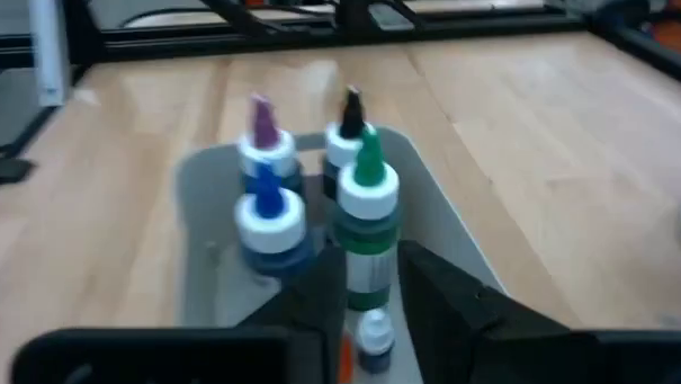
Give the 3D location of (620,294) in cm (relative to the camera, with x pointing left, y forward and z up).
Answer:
(-18.1, 23.5, -6.6)

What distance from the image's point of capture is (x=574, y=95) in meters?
0.415

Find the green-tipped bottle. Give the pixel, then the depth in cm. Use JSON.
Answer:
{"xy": [368, 230], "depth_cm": 17.2}

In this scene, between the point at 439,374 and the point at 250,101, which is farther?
the point at 250,101

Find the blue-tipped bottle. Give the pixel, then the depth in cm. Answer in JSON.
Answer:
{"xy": [270, 222], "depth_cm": 15.2}

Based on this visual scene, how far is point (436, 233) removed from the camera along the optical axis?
19.3cm

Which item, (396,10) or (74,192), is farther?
(396,10)

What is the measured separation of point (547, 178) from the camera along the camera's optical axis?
0.314m

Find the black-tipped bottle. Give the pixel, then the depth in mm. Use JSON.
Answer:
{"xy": [350, 130], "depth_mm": 185}

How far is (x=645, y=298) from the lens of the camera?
233 millimetres

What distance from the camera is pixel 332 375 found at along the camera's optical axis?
0.075 meters

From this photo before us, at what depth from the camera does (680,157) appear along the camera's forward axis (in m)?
0.335

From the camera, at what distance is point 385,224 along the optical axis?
0.173m

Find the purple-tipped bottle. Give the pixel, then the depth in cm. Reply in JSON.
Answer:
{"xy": [266, 144], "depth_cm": 18.2}

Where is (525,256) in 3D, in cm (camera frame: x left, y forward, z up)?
(-13.0, 25.6, -4.5)

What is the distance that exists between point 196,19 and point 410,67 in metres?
0.330

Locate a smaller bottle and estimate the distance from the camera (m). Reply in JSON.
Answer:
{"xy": [372, 336], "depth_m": 0.181}

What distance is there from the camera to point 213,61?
479mm

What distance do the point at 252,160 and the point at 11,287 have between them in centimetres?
19.9

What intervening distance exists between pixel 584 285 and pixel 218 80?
1.373ft

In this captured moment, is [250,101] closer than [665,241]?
No

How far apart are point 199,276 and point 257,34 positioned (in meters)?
0.387
